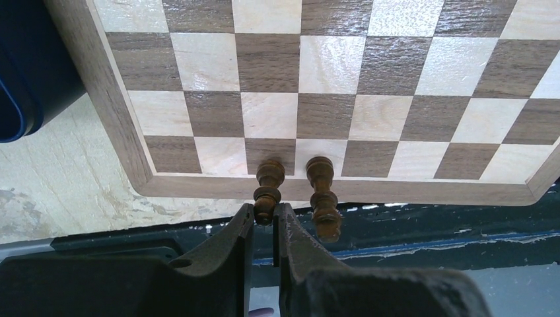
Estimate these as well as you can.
In this picture, how far from the camera is the spot at (398, 210)? Tell me briefly.
=> It's roughly 24.0 cm from the lens.
How far from the camera would you say the spot at (236, 104) is? Tell me briefly.
=> Around 15.5 cm.
How far is the spot at (349, 83) from me, looking through this camera? Tell me briefly.
=> 14.6 cm, roughly.
In this picture, how far from the camera is the spot at (391, 238)? Tell me briefly.
=> Roughly 26.3 cm from the viewpoint.
More than 17 cm between the camera and the spot at (364, 212)? Yes or no?
=> Yes
What's the spatial distance between the spot at (364, 212) and the spot at (391, 238)? Tell me briefly.
=> The distance is about 4.6 cm.
